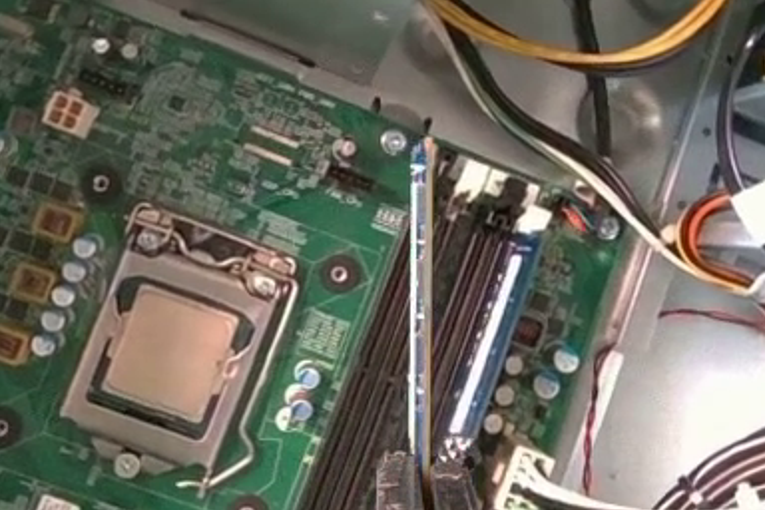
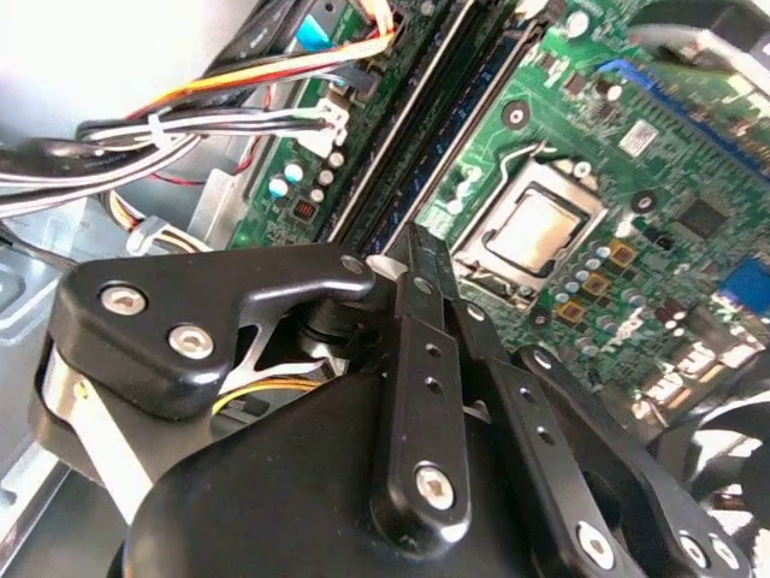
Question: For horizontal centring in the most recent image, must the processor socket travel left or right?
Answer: Left.

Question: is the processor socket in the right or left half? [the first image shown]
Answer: Left.

